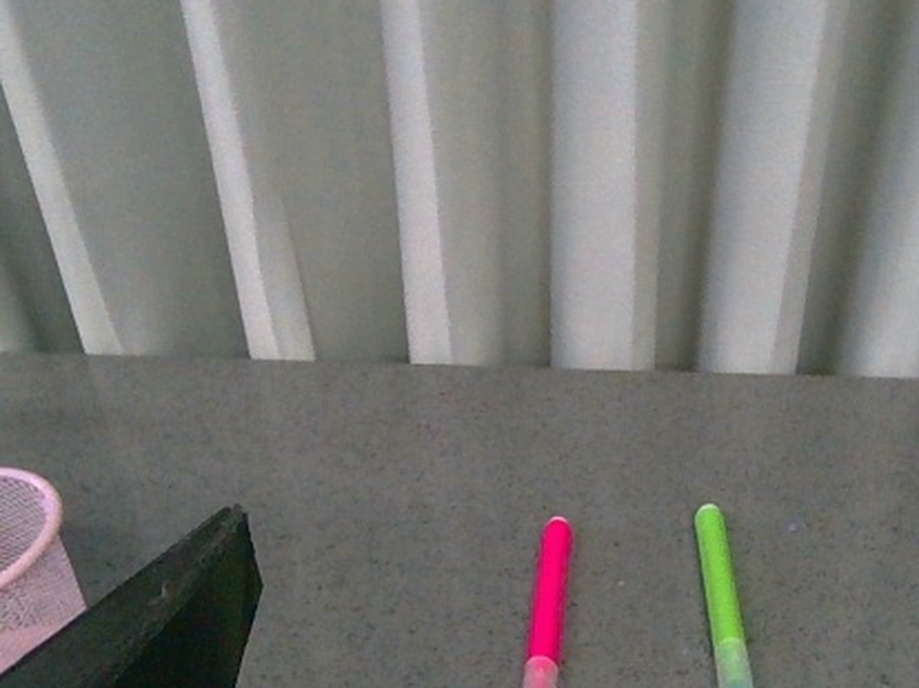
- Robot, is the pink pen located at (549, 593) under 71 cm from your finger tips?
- Yes.
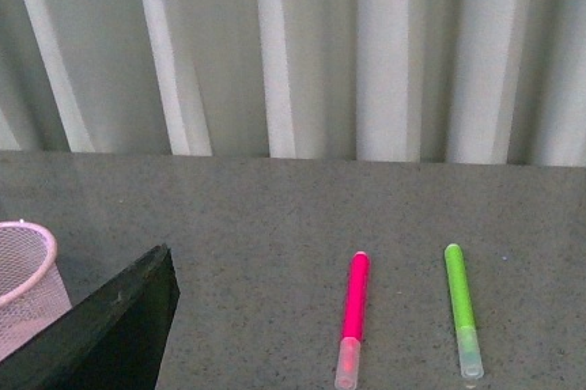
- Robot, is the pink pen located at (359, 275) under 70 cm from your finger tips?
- Yes.
